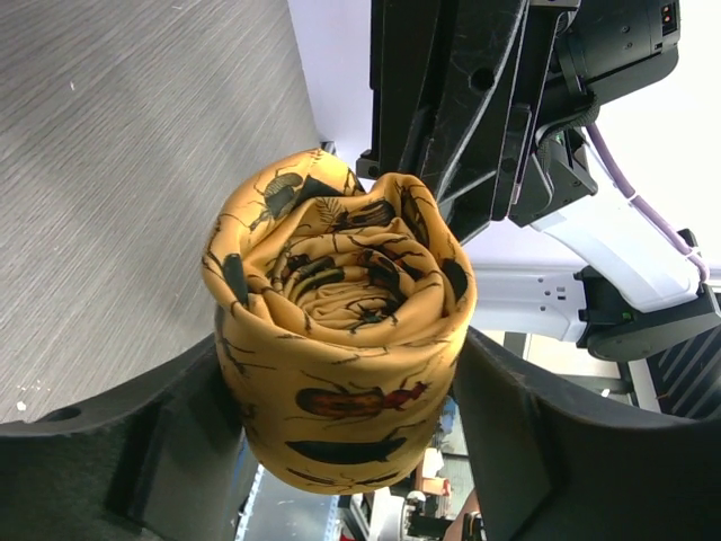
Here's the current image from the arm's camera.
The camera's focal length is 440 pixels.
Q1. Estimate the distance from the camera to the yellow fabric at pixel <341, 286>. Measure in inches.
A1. 4.6 inches

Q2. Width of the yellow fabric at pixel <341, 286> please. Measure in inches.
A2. 2.1 inches

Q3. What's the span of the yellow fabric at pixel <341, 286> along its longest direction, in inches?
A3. 3.1 inches

